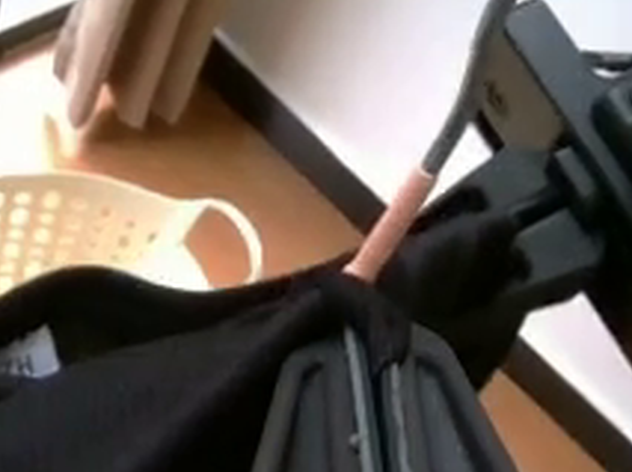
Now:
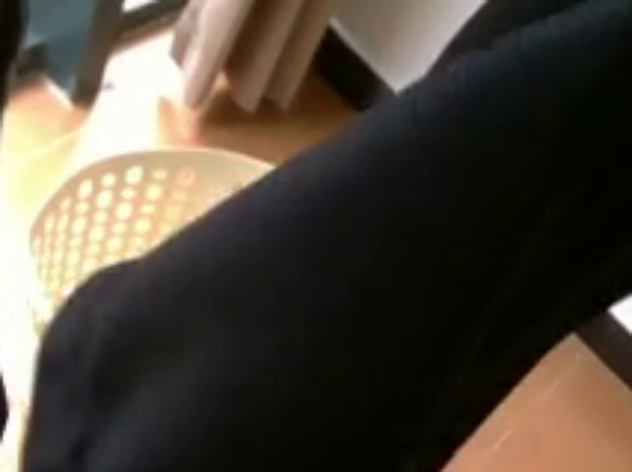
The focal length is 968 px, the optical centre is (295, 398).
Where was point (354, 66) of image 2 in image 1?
[246, 81]
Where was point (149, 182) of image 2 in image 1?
[13, 207]
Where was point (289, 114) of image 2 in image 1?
[178, 130]
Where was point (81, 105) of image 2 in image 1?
out of view
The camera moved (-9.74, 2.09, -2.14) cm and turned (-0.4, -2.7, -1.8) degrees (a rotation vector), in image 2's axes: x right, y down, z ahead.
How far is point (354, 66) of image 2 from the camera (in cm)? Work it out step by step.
In image 1: (246, 81)
Lens distortion: small
Without the rotation = (246, 81) rotated by (0.4, 2.7, 1.8) degrees = (302, 73)
Shift in x = 302 - 354 = -52 px
Pixels from centre = 302 - 295 = 7 px
Depth = (focal length * move right - pixels from centre * move ahead) / shift = (968 * (-9.74) - 7 * (-2.14)) / (-52) = (-9428.32 - (-14.98)) / (-52) = -9413.34 / (-52) = 181.0 cm
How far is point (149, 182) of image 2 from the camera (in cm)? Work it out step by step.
In image 1: (13, 207)
Lens distortion: small
Without the rotation = (13, 207) rotated by (0.4, 2.7, 1.8) degrees = (68, 194)
Shift in x = 68 - 149 = -81 px
Pixels from centre = 68 - 295 = -227 px
Depth = (focal length * move right - pixels from centre * move ahead) / shift = (968 * (-9.74) - (-227) * (-2.14)) / (-81) = (-9428.32 - 485.78) / (-81) = -9914.1 / (-81) = 122.4 cm
